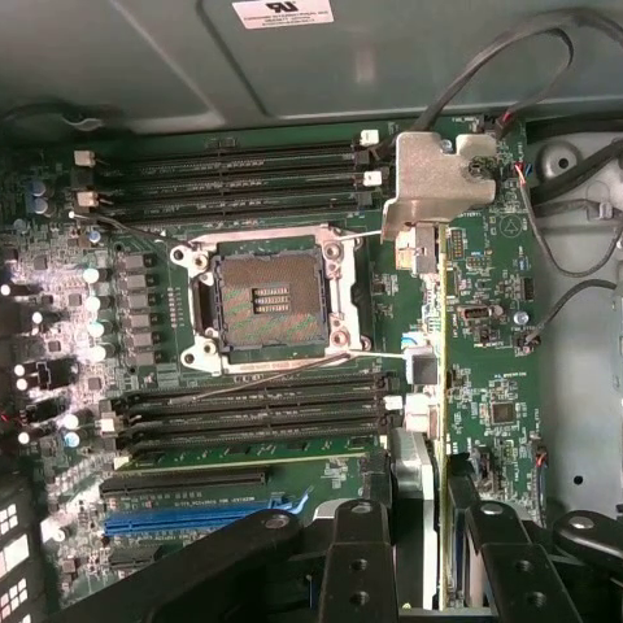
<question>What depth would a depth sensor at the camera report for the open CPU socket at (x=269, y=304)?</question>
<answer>About 27.4 centimetres.</answer>
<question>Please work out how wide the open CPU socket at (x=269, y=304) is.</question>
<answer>About 8.7 centimetres.</answer>
